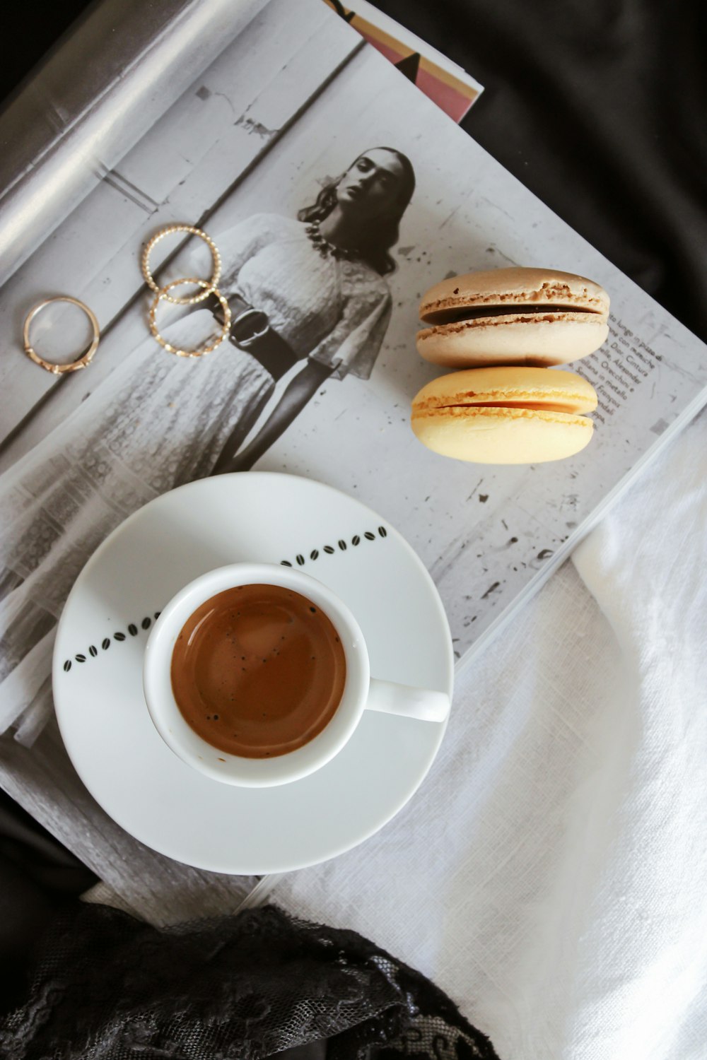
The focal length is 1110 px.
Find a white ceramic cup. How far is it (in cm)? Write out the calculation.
Location: (335, 728)
Endpoints: (144, 663), (447, 709)
Apparent span = √((447 - 144)² + (709 - 663)²) = 306 px
True span ≈ 7.5 cm
Depth = focal length · true span / apparent span = 1110 · 7.5 / 306 = 27.2 cm
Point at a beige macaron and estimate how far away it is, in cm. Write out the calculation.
Location: (513, 319)
Endpoints: (418, 332), (606, 313)
Apparent span = √((606 - 418)² + (332 - 313)²) = 189 px
True span ≈ 5.0 cm
Depth = focal length · true span / apparent span = 1110 · 5.0 / 189 = 29.4 cm
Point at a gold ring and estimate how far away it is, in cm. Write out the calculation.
Location: (165, 296)
Endpoints: (150, 309), (230, 326)
Apparent span = √((230 - 150)² + (326 - 309)²) = 82 px
True span ≈ 2.4 cm
Depth = focal length · true span / apparent span = 1110 · 2.4 / 82 = 32.5 cm
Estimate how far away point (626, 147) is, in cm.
34.0
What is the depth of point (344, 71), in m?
0.327
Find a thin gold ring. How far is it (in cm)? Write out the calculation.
Location: (213, 256)
Endpoints: (150, 241), (215, 286)
Apparent span = √((215 - 150)² + (286 - 241)²) = 79 px
True span ≈ 2.3 cm
Depth = focal length · true span / apparent span = 1110 · 2.3 / 79 = 32.3 cm
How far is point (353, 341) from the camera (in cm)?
32.8
